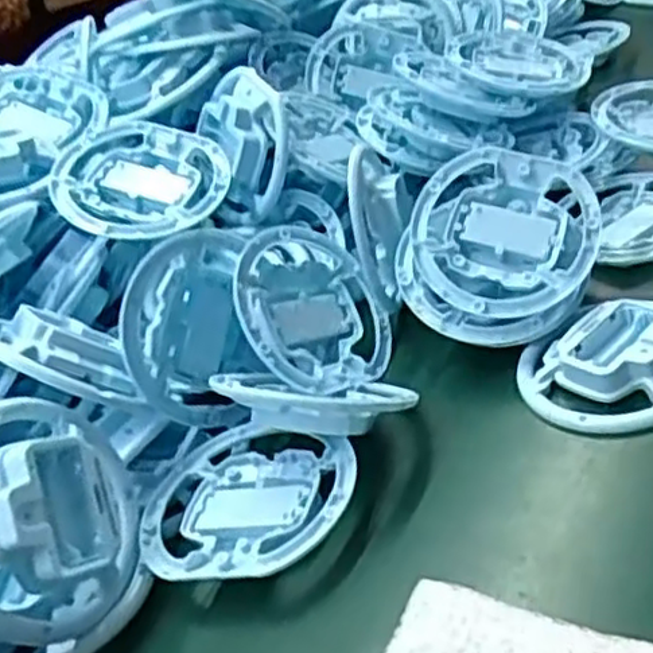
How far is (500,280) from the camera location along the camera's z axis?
1.622 ft

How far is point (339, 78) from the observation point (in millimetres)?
693

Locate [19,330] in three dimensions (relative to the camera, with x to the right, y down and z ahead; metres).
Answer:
(-0.153, 0.001, 0.479)

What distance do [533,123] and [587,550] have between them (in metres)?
0.374

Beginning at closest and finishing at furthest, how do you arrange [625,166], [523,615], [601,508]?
[523,615] < [601,508] < [625,166]

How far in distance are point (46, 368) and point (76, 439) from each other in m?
0.044

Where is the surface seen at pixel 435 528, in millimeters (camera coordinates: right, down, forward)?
(53, 95, 420)

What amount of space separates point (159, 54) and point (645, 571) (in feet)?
1.633

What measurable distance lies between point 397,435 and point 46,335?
186 mm

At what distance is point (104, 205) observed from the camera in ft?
1.902

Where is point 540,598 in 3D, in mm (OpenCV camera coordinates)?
(88, 112, 360)

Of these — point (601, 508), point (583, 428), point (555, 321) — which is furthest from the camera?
point (555, 321)

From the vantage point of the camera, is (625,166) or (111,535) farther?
(625,166)

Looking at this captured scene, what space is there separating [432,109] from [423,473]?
292 mm

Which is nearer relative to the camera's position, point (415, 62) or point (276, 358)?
point (276, 358)

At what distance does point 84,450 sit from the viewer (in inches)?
16.87

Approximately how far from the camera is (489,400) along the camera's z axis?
1.585 feet

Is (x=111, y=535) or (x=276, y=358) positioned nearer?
(x=111, y=535)

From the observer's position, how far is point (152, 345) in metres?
0.487

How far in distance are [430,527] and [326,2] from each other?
1.612 ft

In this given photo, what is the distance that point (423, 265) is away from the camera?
19.79 inches

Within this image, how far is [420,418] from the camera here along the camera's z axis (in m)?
0.489

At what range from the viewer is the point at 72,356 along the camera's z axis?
0.469 meters
